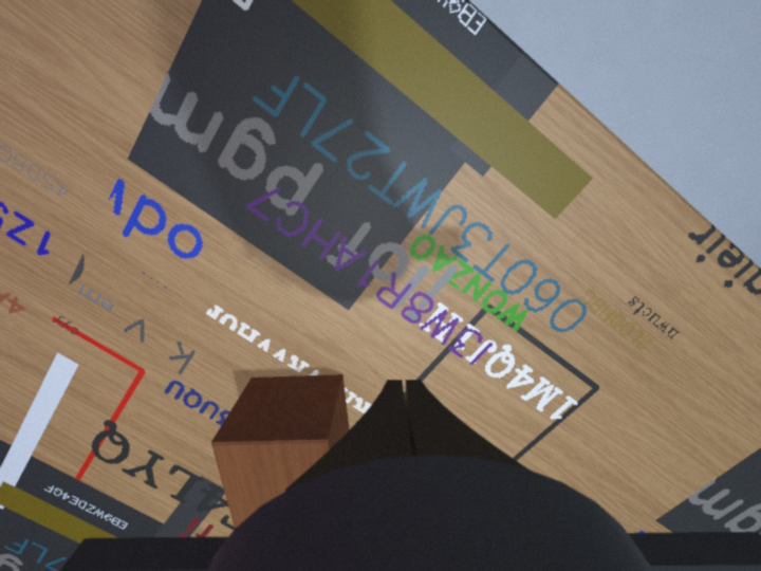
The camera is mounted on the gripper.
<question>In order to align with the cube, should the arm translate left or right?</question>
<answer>For the cube, it's left.</answer>
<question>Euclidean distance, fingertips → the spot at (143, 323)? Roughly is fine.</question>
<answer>Around 19 centimetres, I'd say.</answer>
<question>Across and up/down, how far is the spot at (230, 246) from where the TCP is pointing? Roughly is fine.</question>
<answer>The move is 9 centimetres left and 2 centimetres up.</answer>
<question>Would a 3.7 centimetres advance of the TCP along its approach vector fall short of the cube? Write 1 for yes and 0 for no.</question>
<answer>1</answer>
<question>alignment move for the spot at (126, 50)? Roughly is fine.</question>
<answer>The move is 12 centimetres left and 11 centimetres up.</answer>
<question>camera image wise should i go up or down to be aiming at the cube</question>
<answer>It has to go down to point at the cube.</answer>
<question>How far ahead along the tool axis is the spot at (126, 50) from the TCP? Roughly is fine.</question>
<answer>About 11 centimetres along the axis.</answer>
